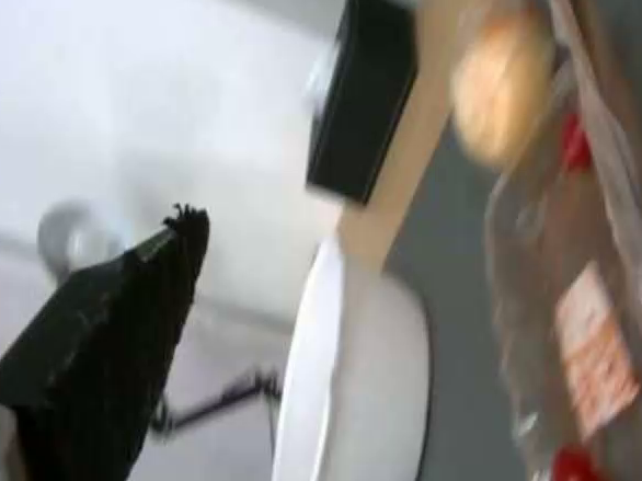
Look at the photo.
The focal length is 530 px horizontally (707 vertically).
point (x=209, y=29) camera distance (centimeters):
79
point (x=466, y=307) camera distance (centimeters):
42
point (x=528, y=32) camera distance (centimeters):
33
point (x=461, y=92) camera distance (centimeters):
35
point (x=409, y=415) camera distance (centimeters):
42
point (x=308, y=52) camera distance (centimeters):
80
